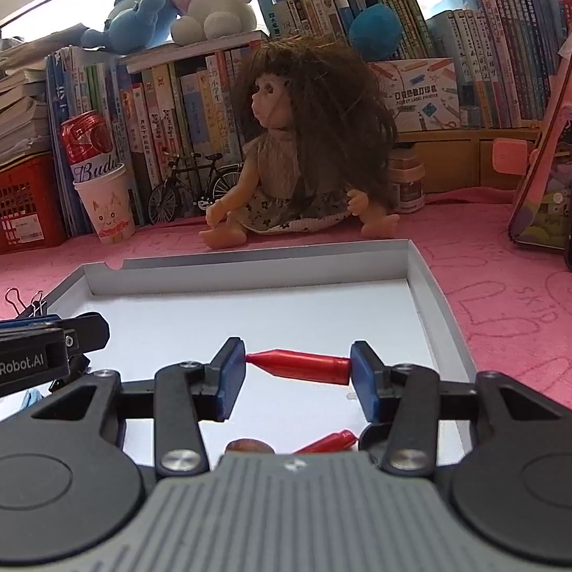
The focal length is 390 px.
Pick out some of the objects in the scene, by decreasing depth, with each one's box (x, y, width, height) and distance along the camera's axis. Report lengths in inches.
black toy bicycle: [148, 153, 94, 71], 21.2 in
book: [122, 30, 144, 43], 18.8 in
paper cup: [74, 164, 61, 80], 18.5 in
red beverage can: [60, 111, 60, 71], 17.2 in
long-haired doll: [201, 37, 198, 211], 14.8 in

